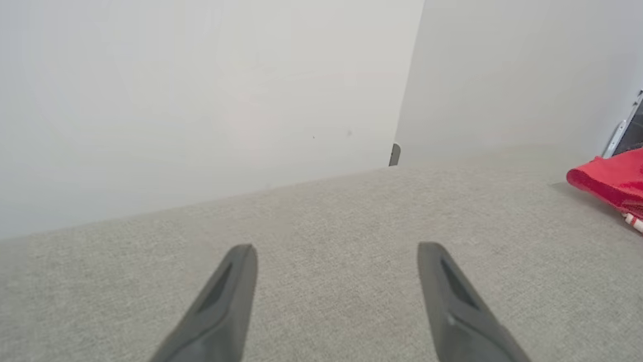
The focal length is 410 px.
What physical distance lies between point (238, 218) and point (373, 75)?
0.401 meters

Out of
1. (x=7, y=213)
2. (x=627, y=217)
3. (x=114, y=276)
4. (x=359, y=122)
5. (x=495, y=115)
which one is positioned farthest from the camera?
(x=495, y=115)

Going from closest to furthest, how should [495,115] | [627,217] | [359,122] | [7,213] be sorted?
[627,217], [7,213], [359,122], [495,115]

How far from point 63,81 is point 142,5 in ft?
0.382

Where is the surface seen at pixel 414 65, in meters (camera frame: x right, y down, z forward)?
(0.155, -0.193, 0.680)

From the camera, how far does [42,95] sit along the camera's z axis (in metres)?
0.440

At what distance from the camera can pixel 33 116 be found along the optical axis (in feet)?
1.462

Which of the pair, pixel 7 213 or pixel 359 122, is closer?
pixel 7 213

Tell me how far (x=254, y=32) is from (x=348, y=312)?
0.394 metres

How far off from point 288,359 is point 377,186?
0.198 m

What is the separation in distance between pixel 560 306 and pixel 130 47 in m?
0.476

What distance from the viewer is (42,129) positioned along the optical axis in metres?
0.456

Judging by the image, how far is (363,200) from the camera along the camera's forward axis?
347 mm

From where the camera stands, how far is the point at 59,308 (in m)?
0.228

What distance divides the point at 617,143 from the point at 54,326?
1504mm

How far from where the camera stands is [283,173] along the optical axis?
2.119ft

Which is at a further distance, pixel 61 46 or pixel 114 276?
pixel 61 46

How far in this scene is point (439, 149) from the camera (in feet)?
2.764

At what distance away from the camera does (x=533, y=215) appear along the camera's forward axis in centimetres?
35.1

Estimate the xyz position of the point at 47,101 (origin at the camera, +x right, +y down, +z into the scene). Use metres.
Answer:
(-0.295, -0.085, 0.445)

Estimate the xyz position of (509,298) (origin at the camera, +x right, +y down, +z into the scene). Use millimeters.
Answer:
(122, 77, 256)

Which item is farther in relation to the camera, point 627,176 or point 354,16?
point 354,16

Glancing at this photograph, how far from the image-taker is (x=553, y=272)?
282 millimetres
